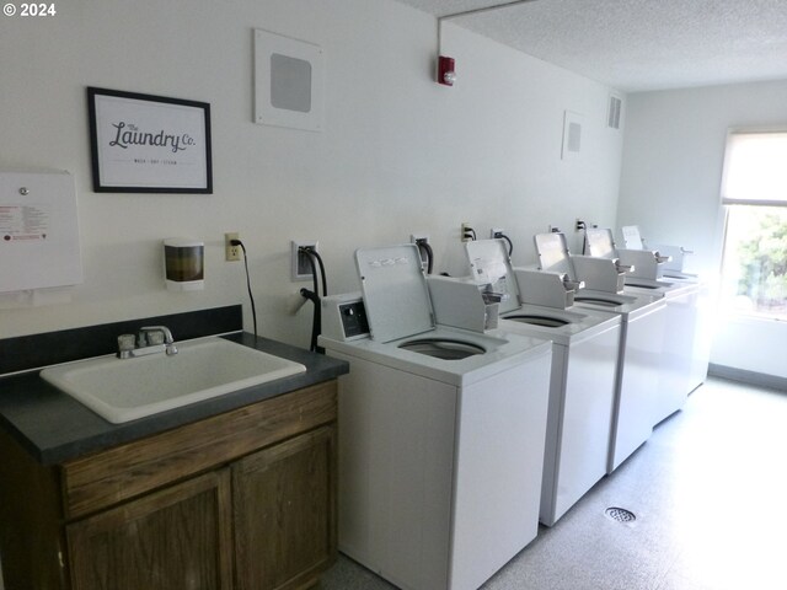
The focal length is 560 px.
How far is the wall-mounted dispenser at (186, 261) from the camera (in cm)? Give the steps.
Edge pixels: (183, 238), (183, 290)
Real span ≈ 18.5 cm
Apparent span = 290 - 238 = 52 px
Distance from the camera = focal length * real span / apparent span = 560 * 18.5 / 52 = 199.2 cm
